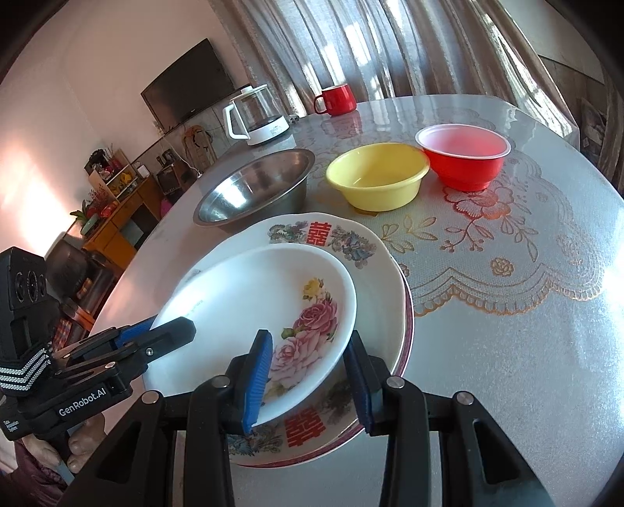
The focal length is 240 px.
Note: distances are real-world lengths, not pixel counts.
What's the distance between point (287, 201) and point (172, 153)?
263.5 cm

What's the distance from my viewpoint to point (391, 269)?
13.7 cm

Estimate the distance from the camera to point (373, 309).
13.3 cm

